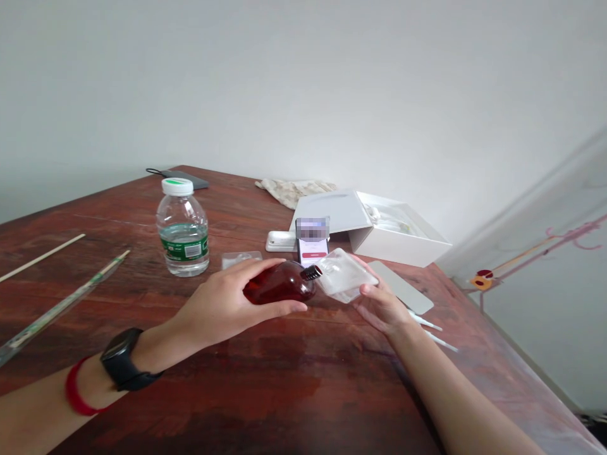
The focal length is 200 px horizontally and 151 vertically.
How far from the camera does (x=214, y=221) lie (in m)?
0.54

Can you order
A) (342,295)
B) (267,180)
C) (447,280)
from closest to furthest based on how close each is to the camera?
1. (342,295)
2. (447,280)
3. (267,180)

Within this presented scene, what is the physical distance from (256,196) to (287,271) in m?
0.55

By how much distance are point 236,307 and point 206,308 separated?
0.03 meters

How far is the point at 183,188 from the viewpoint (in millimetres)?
248

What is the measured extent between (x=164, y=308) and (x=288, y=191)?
588 millimetres

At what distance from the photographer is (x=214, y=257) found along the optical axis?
1.344ft

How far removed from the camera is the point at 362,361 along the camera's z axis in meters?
0.29

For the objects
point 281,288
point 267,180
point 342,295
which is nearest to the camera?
point 281,288

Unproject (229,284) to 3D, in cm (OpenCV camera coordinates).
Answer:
(-8.1, 8.2, 21.8)

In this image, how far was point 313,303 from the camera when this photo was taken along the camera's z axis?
36.2 centimetres

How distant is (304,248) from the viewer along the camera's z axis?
43.6cm

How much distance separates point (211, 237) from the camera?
0.47m

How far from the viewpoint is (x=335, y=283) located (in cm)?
25.6

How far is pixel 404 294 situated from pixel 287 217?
418mm

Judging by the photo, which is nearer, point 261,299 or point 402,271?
point 261,299

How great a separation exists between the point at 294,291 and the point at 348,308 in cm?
18.0

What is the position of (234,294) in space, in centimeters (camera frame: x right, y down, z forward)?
(-7.4, 9.7, 21.6)

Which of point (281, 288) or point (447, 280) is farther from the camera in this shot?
point (447, 280)

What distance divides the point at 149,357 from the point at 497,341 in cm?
56.9

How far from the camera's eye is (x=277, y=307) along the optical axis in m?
0.22

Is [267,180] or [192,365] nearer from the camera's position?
[192,365]

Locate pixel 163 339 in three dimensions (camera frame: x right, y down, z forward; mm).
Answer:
(-129, 137, 187)
